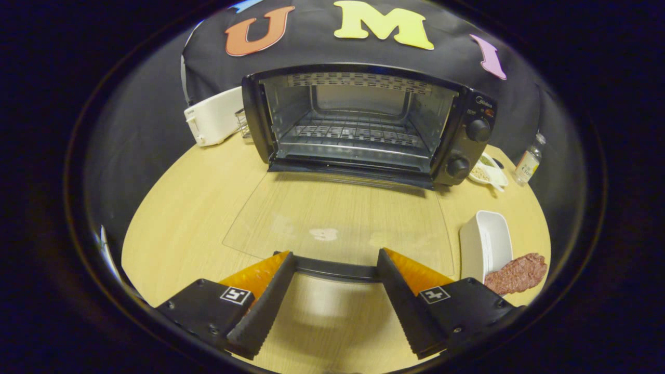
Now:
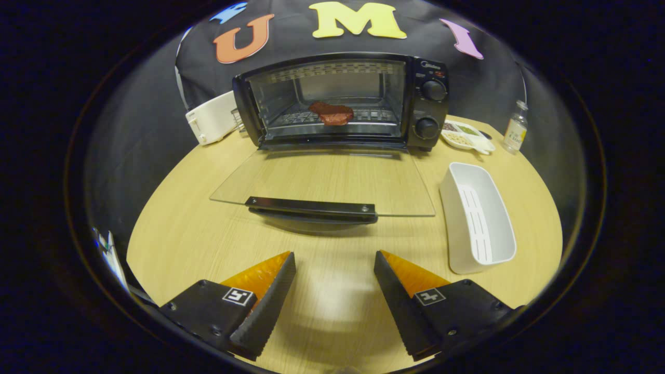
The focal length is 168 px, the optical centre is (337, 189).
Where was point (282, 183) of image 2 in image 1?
[301, 218]
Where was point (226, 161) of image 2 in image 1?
[227, 175]
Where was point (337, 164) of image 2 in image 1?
[361, 199]
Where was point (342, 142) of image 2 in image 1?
[364, 172]
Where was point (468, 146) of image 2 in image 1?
[486, 181]
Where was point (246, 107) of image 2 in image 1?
[256, 114]
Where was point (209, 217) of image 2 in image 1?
[215, 250]
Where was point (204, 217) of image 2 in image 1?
[210, 250]
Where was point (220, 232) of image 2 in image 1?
hidden
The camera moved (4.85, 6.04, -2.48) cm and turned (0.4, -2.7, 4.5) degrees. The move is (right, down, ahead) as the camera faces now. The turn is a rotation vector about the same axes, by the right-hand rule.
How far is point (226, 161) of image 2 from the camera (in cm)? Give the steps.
Match in image 1: (227, 175)
Lens distortion: too large to triangulate
Depth ≈ 33.0 cm
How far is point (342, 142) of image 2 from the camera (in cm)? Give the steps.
Match in image 1: (364, 172)
Lens distortion: too large to triangulate
Depth ≈ 28.3 cm
